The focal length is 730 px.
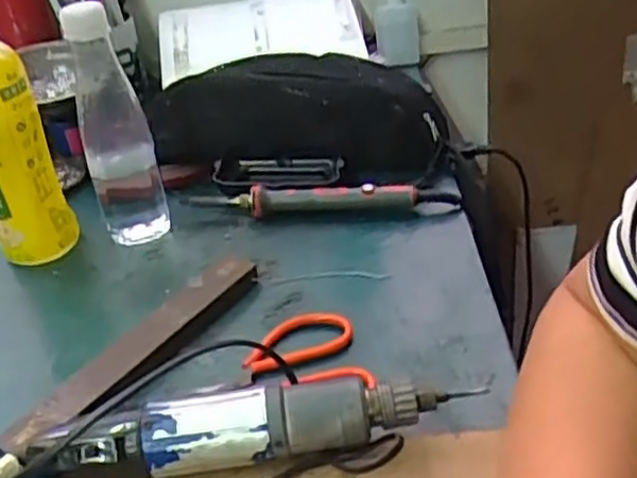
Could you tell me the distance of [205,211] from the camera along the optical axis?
610 mm

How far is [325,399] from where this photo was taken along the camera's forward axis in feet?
1.293

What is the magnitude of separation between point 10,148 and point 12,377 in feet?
0.541

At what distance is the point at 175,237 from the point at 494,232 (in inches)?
17.91

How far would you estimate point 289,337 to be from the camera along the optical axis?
0.492 meters

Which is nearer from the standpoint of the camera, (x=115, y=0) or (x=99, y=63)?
(x=99, y=63)

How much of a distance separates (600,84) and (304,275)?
1.508 ft

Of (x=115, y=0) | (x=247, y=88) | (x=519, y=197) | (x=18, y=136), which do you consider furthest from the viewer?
(x=519, y=197)

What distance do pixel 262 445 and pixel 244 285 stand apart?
0.162m

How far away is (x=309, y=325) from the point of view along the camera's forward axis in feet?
1.636

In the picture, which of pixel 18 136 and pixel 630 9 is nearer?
pixel 18 136

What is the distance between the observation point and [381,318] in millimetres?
500

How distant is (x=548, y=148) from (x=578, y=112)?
0.169 ft

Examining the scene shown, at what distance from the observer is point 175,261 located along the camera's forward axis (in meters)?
0.580

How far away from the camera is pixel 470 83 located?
2.664 ft

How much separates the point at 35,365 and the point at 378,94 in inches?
13.63

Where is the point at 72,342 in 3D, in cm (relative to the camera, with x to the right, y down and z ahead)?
(-17.9, 7.5, 53.2)

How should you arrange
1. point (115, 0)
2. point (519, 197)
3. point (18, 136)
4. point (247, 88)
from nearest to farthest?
point (18, 136) → point (247, 88) → point (115, 0) → point (519, 197)

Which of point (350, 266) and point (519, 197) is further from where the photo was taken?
point (519, 197)

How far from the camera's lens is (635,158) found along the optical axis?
871mm

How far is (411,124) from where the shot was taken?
62.7 cm

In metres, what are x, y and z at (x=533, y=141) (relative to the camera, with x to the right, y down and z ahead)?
(0.246, -0.111, 0.841)

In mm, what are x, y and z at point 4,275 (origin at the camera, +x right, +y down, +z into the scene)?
(-252, 29, 583)
